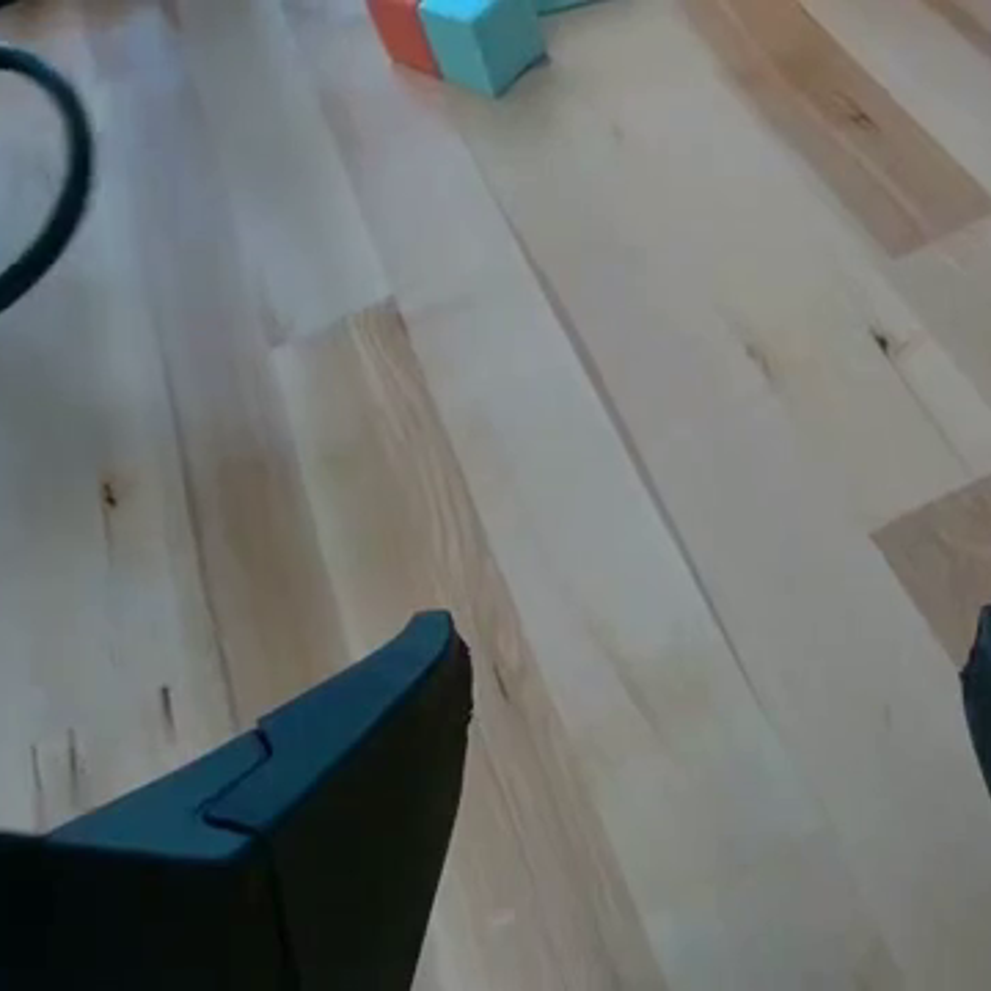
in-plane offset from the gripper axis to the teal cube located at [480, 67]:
0.07 metres left; 0.09 metres up
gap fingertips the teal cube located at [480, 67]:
0.28 metres
